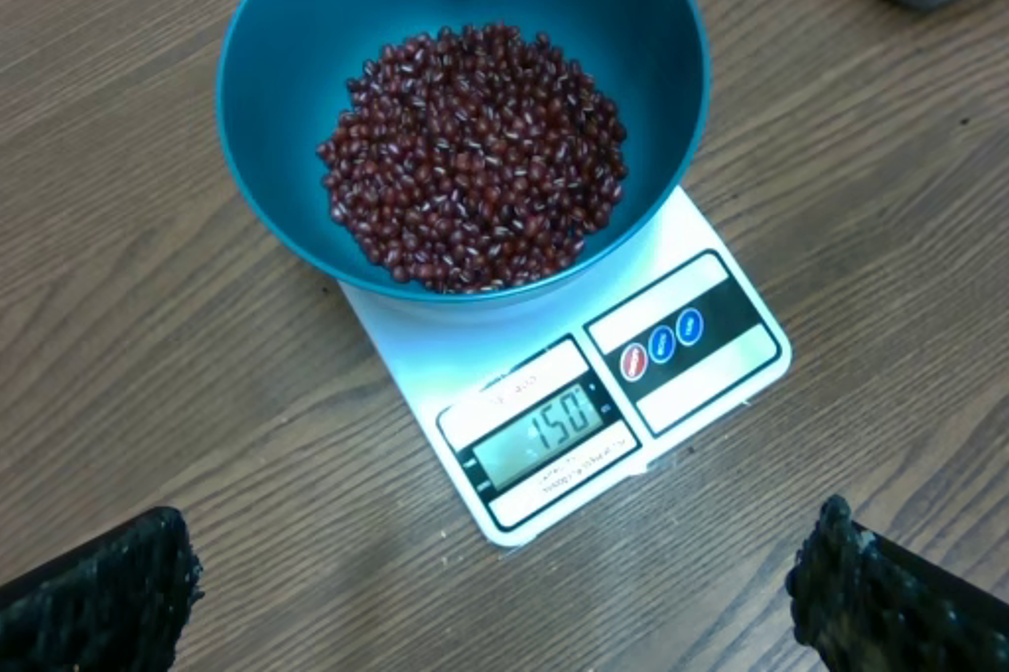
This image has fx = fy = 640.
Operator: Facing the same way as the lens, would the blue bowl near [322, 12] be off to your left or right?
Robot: left
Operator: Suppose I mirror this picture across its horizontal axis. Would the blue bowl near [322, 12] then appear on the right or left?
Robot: left
